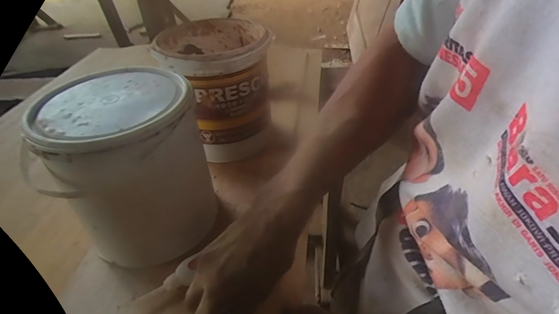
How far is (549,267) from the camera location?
166mm

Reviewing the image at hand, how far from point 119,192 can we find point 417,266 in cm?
30.1

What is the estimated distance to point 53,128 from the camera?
33.8cm

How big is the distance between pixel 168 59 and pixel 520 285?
0.459 m

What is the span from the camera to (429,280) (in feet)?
1.014

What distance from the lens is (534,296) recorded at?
0.179 meters

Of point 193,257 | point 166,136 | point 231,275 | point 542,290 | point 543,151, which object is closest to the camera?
point 543,151

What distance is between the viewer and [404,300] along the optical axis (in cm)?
33.1

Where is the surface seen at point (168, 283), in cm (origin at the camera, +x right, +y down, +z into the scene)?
(-12.9, 14.8, 40.1)

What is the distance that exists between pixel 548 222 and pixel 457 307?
132 mm

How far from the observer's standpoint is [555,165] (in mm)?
148

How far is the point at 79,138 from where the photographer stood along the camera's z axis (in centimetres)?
32.3

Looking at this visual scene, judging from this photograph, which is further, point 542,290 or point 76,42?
point 76,42

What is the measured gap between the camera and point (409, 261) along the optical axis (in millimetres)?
323

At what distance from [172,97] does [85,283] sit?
252mm

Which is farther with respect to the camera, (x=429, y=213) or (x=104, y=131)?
(x=104, y=131)

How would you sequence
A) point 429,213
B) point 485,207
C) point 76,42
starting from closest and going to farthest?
point 485,207, point 429,213, point 76,42

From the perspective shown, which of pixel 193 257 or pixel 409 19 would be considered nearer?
pixel 409 19

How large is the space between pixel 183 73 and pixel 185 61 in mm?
27

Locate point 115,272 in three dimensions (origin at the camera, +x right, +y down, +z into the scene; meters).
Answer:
(-0.203, 0.143, 0.424)

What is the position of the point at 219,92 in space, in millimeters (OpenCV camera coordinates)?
(-90, -96, 511)

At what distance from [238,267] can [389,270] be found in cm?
16.0

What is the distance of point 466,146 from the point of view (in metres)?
0.238
